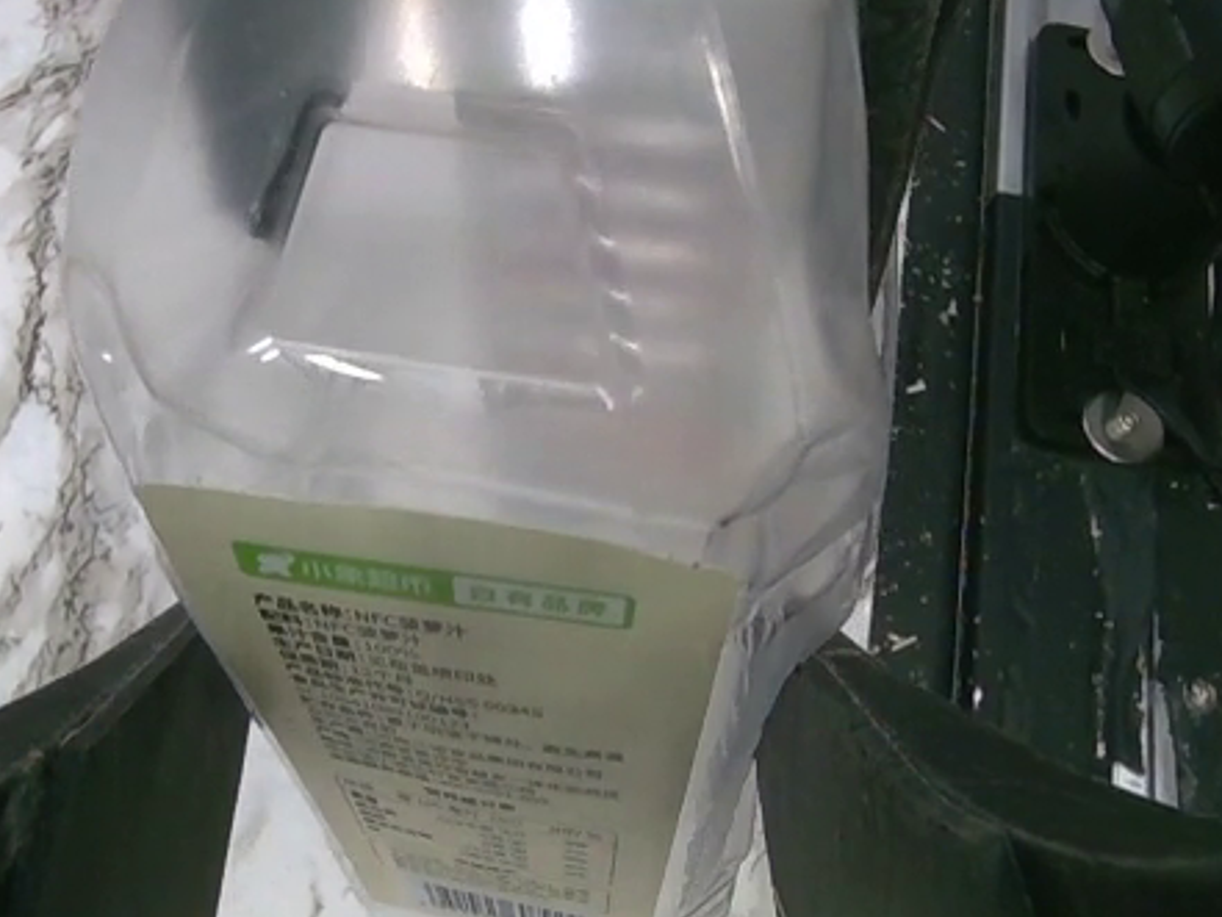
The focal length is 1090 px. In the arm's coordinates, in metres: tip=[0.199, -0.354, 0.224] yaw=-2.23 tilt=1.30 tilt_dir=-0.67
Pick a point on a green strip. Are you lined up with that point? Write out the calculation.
Green strip: pixel (261, 561)
Spot straight below the gripper: (504, 612)
Error right in the image ≈ -0.022 m
Error up in the image ≈ -0.011 m (as if seen from straight overhead; perspective puts the point's pixel above the landing spot)
Image right, in the arm's axes = (cos(yaw), sin(yaw)) = (cos(-2.23), sin(-2.23)) = (-0.612, -0.790)
Image up, in the arm's axes = (-sin(yaw), cos(yaw)) = (0.790, -0.612)
Move = error right · image right + error up · image up = -0.022 · (-0.612, -0.790) + (-0.011) · (0.790, -0.612) = (0.005, 0.024) m
Target = tip + move = (0.199, -0.354) + (0.005, 0.024) = (0.204, -0.330) m
Distance to move = √(0.005² + 0.024²) = 0.025 m
Lined up (within 0.02 m)? 0.025 ≥ 0.02, so no
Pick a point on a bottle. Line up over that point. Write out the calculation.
Bottle: pixel (461, 580)
Spot straight below the gripper: (504, 612)
Error right in the image ≈ -0.004 m
Error up in the image ≈ -0.014 m (as if seen from straight overhead; perspective puts the point's pixel above the landing spot)
Image right, in the arm's axes = (cos(yaw), sin(yaw)) = (cos(-2.23), sin(-2.23)) = (-0.612, -0.790)
Image up, in the arm's axes = (-sin(yaw), cos(yaw)) = (0.790, -0.612)
Move = error right · image right + error up · image up = -0.004 · (-0.612, -0.790) + (-0.014) · (0.790, -0.612) = (-0.009, 0.012) m
Target = tip + move = (0.199, -0.354) + (-0.009, 0.012) = (0.190, -0.342) m
Distance to move = √((-0.009)² + 0.012²) = 0.015 m
Lined up before moving (within 0.02 m)? 0.015 < 0.02, so yes
